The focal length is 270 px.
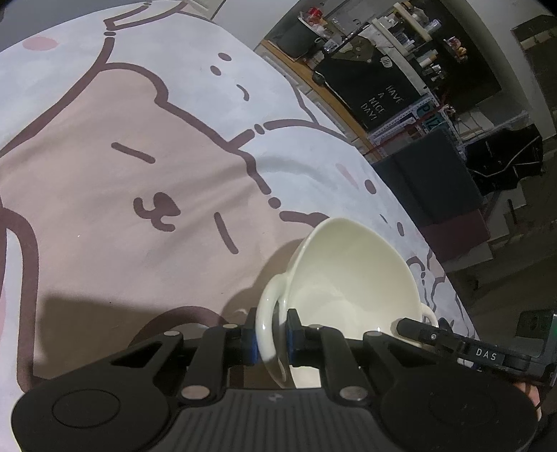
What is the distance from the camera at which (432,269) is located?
0.450 m

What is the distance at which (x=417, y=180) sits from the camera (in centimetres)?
99.3

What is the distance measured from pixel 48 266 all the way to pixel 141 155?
107mm

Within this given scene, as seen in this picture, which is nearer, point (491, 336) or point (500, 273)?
point (491, 336)

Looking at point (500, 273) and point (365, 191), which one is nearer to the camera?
point (365, 191)

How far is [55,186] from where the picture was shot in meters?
0.132

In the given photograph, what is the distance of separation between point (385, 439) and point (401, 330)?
20.1cm

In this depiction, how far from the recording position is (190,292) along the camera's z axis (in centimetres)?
17.0

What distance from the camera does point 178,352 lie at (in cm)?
8.2

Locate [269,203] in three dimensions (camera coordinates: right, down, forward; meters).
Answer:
(-0.008, -0.020, 0.247)

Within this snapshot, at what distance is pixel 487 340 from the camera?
1.980m

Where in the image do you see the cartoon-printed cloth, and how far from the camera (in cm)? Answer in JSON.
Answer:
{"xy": [132, 190], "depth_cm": 16.9}

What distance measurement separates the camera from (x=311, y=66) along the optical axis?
1.723 m

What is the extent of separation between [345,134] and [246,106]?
5.785 feet

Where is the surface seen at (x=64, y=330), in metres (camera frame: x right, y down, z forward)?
(-0.123, 0.056, 0.109)

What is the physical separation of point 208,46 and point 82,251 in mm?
303

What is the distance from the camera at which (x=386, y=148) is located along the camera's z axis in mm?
1802

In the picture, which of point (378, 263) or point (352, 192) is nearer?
point (378, 263)
